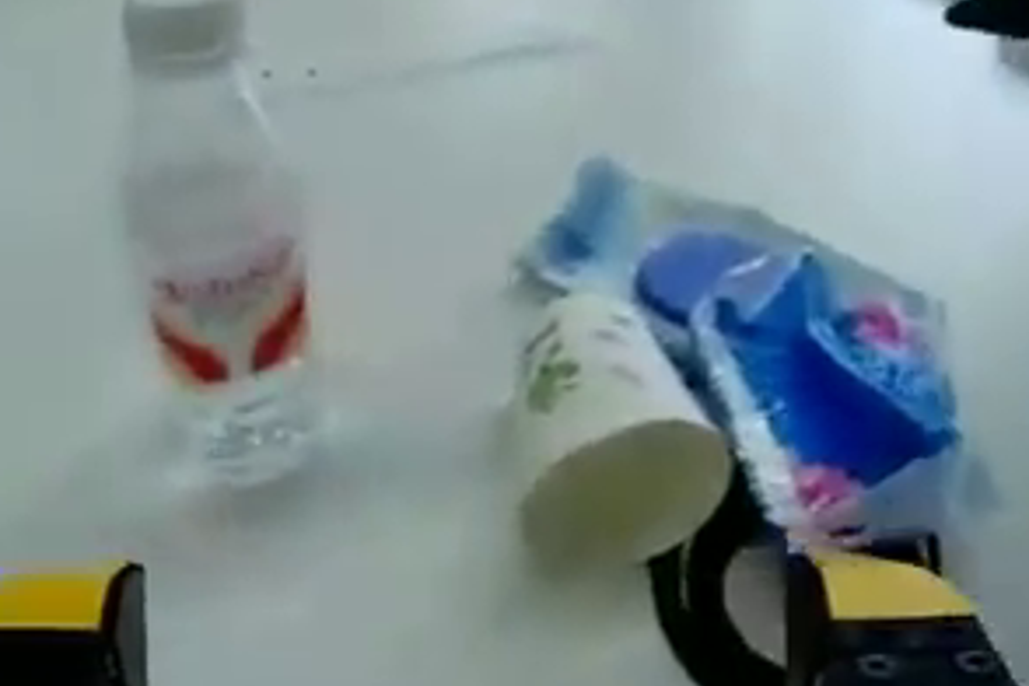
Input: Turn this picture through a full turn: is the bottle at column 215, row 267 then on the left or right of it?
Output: Left.
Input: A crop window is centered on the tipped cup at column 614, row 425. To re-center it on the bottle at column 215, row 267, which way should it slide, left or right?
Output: Left.
